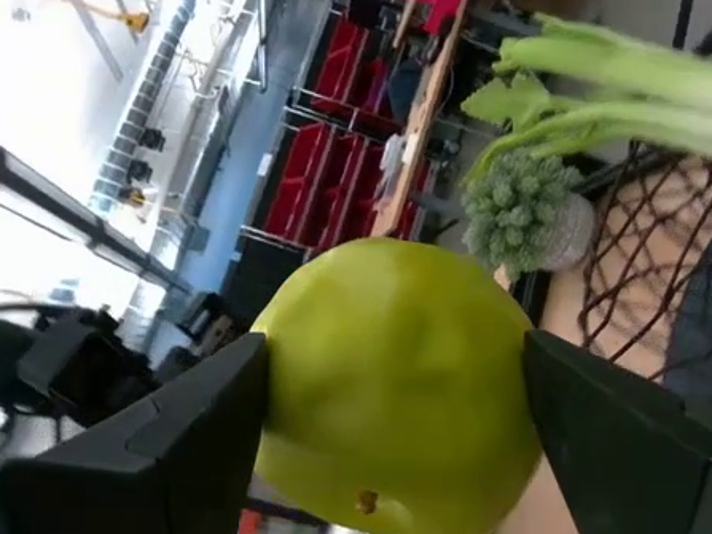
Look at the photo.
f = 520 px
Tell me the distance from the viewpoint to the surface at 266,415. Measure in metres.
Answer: I'd say 0.101 m.
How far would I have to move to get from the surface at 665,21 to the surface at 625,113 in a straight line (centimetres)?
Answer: I'd say 231.5 cm.
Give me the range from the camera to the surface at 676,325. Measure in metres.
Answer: It's roughly 0.365 m from the lens.
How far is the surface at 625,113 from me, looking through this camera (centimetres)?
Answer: It's 33.1 cm away.
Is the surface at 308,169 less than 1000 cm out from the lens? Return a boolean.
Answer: true
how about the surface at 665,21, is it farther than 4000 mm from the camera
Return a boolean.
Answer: false
